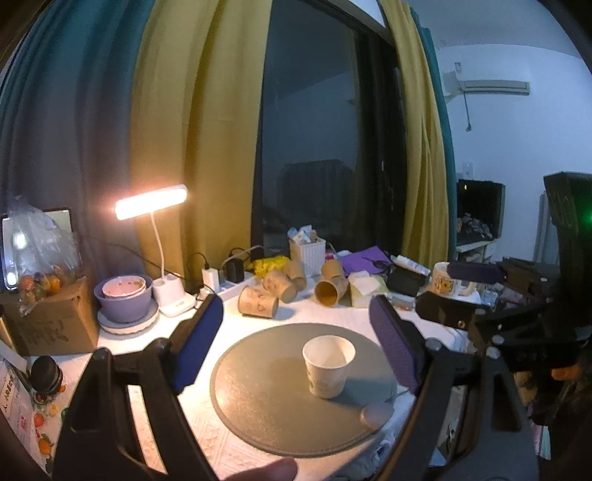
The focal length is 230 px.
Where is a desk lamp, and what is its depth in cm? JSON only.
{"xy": [173, 301], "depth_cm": 52.4}
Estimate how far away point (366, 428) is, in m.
0.21
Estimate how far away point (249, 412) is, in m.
0.25
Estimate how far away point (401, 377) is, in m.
0.07
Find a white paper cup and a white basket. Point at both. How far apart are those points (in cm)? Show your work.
White paper cup: at (329, 356), depth ≈ 31.4 cm
White basket: at (311, 254), depth ≈ 73.3 cm
Offset in the image plane ≈ 13.1 cm
Depth offset = 73.3 - 31.4 = 41.9 cm
Straight-line distance = √(offset in the image plane² + depth offset²) = √(13.1² + 41.9²) = 43.9 cm
